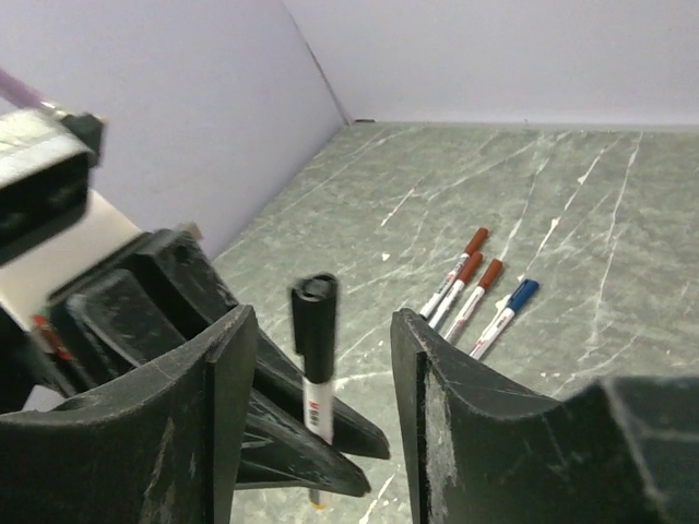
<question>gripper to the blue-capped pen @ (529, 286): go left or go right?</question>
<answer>right</answer>
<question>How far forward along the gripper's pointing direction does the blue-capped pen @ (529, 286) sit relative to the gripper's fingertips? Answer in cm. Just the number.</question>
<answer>20.5</answer>
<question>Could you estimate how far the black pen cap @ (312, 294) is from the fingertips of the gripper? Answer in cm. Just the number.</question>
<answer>2.1</answer>
